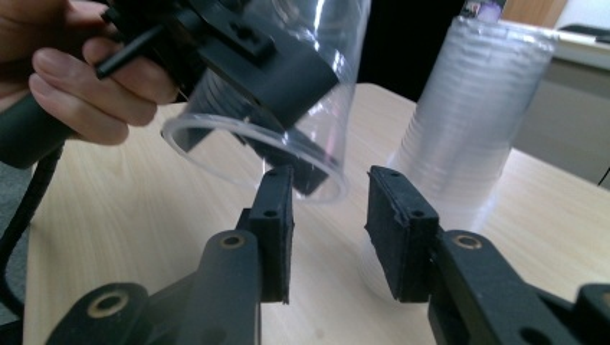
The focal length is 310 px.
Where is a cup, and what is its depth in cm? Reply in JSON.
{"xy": [449, 155], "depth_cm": 17.3}
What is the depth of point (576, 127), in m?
1.19
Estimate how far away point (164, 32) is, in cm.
12.7
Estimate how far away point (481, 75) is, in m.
0.15
